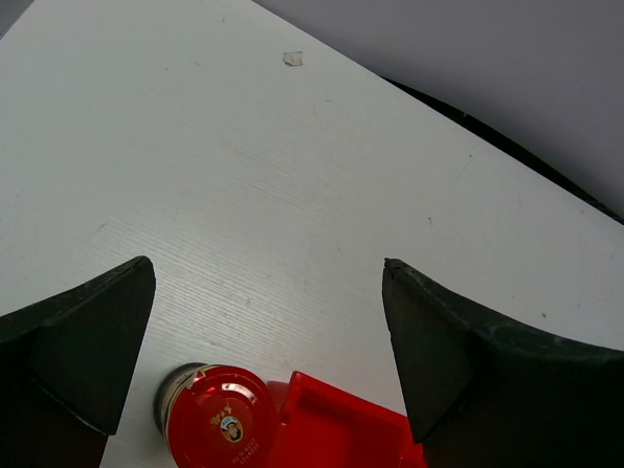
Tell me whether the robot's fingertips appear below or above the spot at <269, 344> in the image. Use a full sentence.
In the image, the robot's fingertips are above the spot at <269, 344>.
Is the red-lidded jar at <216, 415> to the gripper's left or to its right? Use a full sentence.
Horizontally, the red-lidded jar at <216, 415> is offset from the gripper to the left.
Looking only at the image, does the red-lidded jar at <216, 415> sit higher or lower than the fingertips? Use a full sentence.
The red-lidded jar at <216, 415> is lower in the image.
